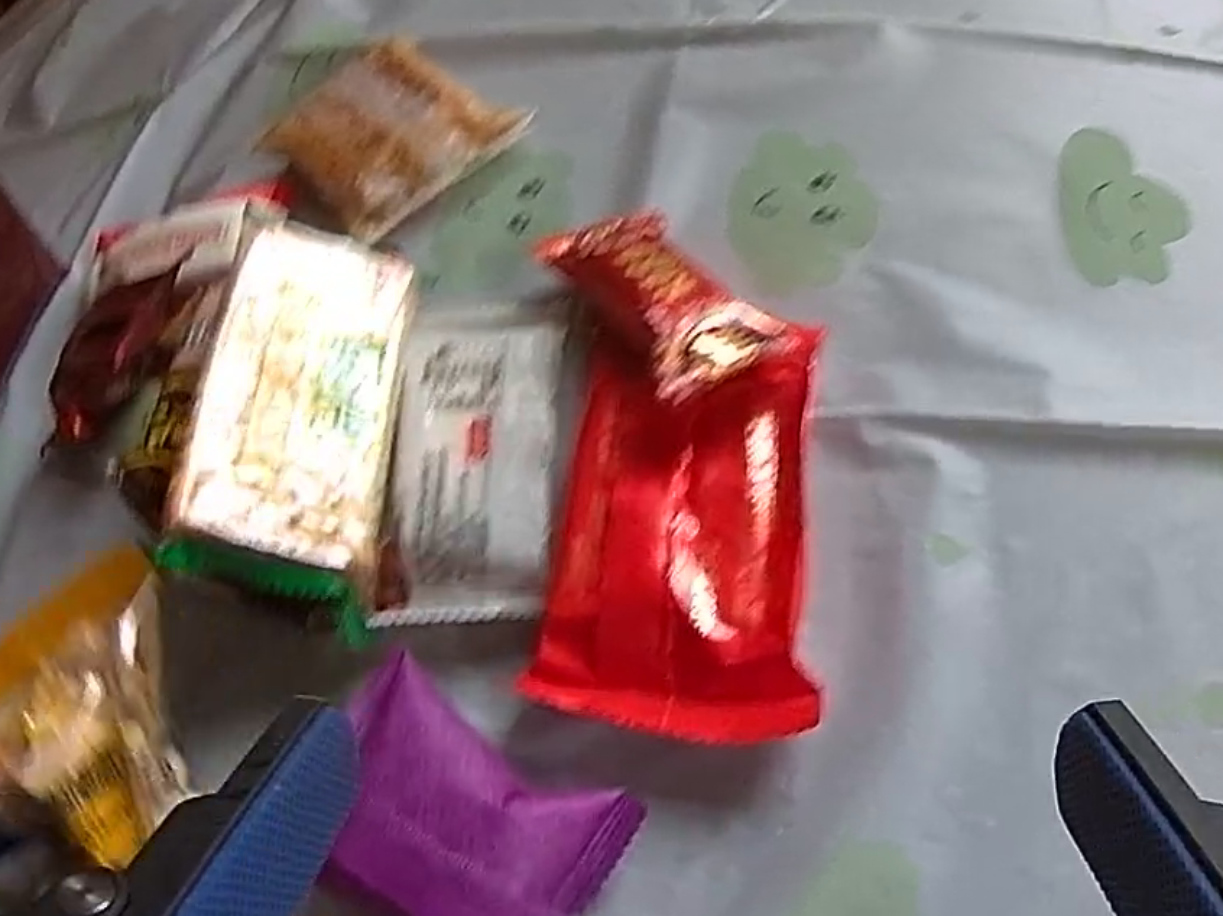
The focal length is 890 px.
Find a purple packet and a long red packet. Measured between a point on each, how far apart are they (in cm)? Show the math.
Purple packet: at (489, 866), depth: about 14.7 cm
Long red packet: at (681, 546), depth: about 18.9 cm
Difference across the image: about 6.5 cm
Depth difference = 18.9 - 14.7 = 4.2 cm
Straight-line distance = sqrt(difference across the image^2 + depth difference^2) = sqrt(6.5^2 + 4.2^2) = 7.7 cm
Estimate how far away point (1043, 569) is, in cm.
19.1
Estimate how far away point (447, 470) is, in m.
0.205
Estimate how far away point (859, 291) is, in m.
0.238
